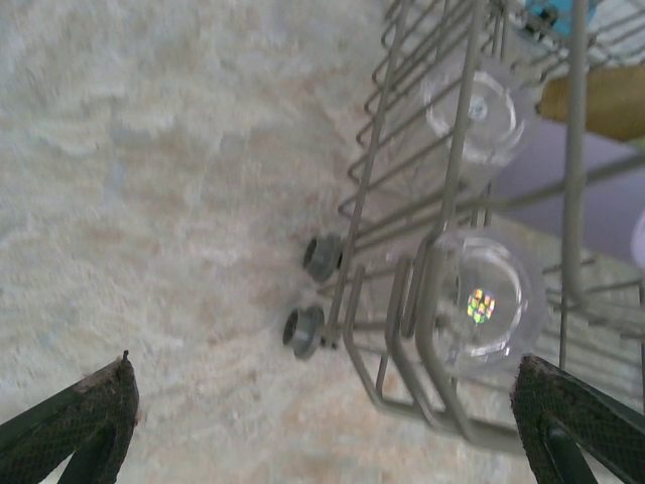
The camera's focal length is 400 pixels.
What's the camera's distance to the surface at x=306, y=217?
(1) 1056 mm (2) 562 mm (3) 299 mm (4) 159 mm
3
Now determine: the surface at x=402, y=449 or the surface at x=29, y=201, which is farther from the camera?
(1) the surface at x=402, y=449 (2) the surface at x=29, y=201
1
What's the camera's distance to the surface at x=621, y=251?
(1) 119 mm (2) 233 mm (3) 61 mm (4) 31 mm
2
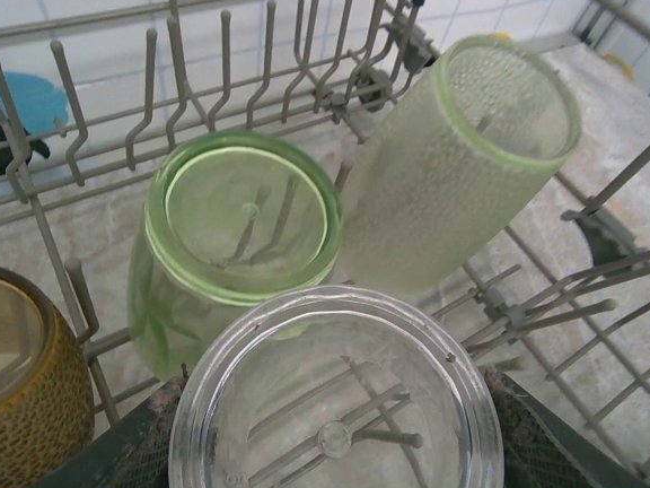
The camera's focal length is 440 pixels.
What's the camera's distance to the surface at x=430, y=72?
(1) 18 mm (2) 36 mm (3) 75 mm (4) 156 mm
4
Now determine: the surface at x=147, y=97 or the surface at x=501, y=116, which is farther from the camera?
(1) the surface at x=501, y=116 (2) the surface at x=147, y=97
2
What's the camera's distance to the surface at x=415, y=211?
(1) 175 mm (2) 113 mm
1
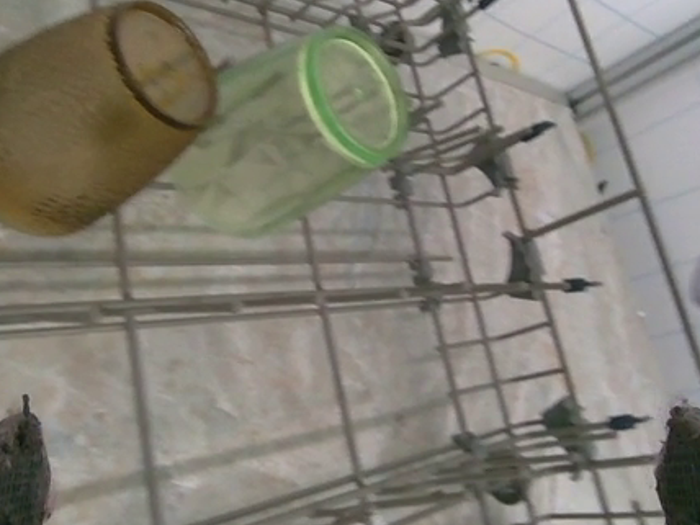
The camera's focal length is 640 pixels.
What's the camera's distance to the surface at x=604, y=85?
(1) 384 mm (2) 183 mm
1
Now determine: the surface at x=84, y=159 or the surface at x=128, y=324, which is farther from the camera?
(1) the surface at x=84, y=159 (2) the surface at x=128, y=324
2
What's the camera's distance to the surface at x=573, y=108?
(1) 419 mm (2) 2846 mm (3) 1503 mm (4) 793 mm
4
